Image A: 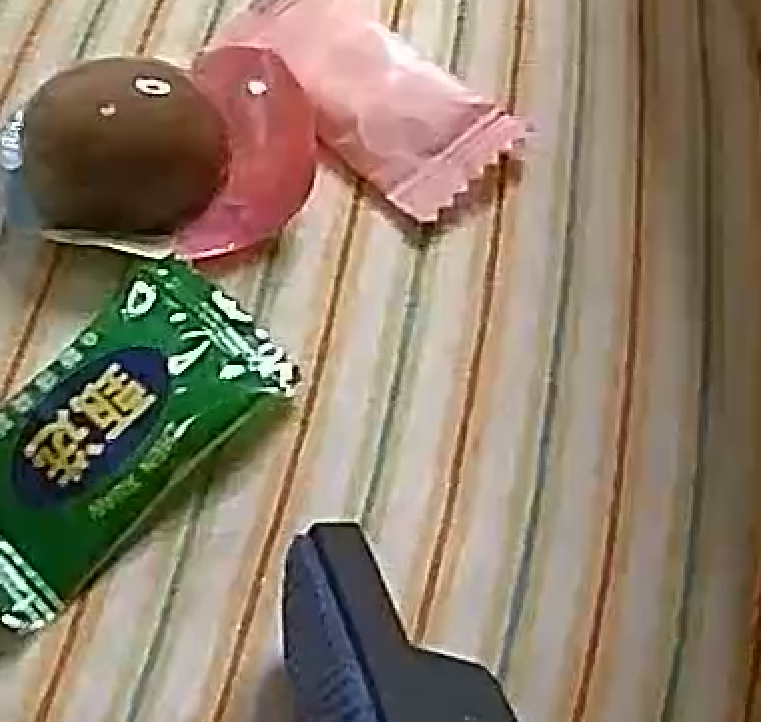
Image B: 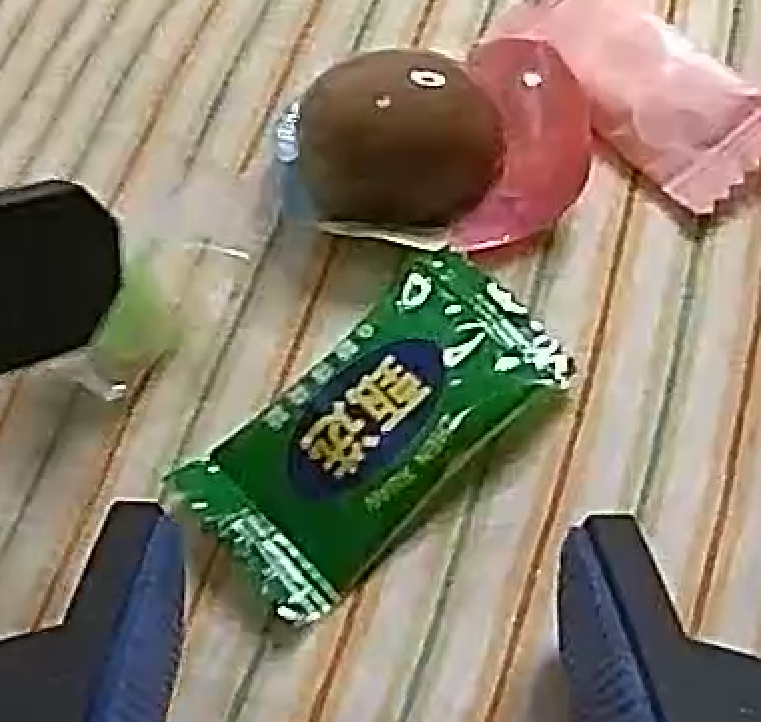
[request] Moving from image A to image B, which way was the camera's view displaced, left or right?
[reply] Left.
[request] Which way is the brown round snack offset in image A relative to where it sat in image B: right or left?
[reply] Left.
